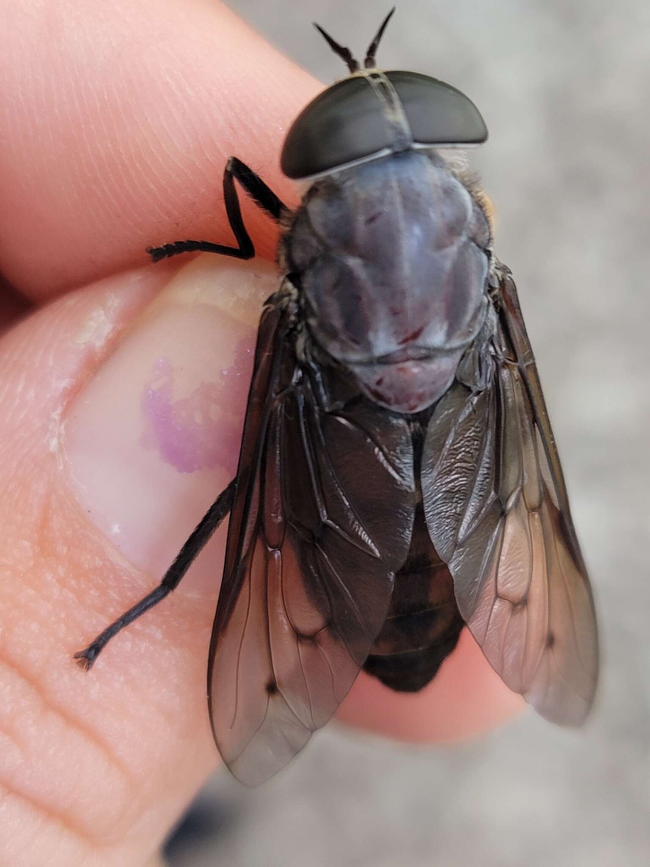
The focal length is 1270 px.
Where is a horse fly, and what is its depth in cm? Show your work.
Position in the image: (382, 441)
Endpoints: (382, 680), (387, 20)
Size in pixels = √((387 - 382)² + (680 - 20)²) = 660 px
True size ≈ 2.6 cm
Depth = focal length × true size / size in pixels = 1270 × 2.6 / 660 = 5.0 cm
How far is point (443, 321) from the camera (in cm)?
4.8
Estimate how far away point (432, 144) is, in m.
0.05
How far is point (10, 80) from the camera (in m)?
0.06
